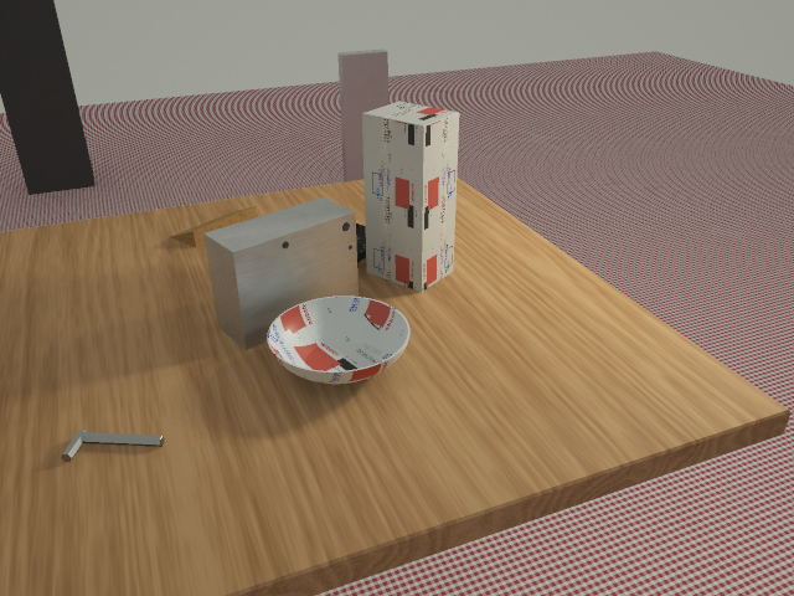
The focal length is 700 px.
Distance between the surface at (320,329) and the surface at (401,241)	6.0 inches
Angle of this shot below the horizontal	30°
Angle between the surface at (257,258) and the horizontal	90°
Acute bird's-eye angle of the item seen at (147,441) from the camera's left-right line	4°
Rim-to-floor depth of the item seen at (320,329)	1.4 inches
